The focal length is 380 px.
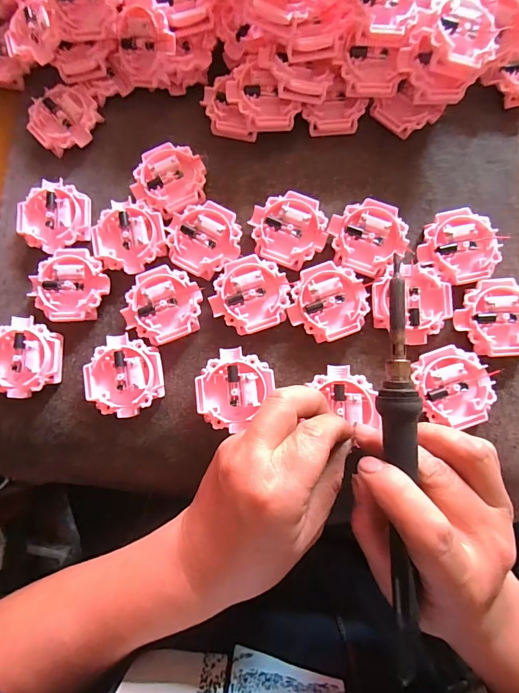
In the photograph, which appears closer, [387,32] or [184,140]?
[387,32]

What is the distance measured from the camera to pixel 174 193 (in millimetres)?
282

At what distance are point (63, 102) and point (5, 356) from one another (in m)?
0.201

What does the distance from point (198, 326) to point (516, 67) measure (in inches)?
12.06

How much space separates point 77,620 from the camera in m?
0.229

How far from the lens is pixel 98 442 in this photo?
27.3 cm

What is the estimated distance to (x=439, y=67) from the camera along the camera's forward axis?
0.249m

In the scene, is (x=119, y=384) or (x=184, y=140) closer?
(x=119, y=384)

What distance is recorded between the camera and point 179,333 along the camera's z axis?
0.861 feet

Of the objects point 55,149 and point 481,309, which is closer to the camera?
point 481,309

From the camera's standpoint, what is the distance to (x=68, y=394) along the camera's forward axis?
0.890ft

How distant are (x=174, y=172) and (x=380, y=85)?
159mm

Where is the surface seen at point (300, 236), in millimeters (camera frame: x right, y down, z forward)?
(30, -78, 271)

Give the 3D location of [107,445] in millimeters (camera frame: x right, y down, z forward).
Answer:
(-109, 71, 274)

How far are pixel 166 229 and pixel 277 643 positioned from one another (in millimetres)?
312

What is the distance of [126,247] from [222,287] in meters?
0.077

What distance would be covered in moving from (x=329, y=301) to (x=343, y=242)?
0.044 metres

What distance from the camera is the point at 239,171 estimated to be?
0.971ft

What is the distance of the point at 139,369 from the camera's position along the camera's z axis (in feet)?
0.845

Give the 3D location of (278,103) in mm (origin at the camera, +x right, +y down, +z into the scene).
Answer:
(14, -178, 279)

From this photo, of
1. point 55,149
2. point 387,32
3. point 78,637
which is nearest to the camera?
point 78,637

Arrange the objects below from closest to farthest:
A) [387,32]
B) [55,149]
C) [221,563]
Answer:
[221,563], [387,32], [55,149]

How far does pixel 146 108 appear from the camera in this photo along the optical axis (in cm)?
30.8
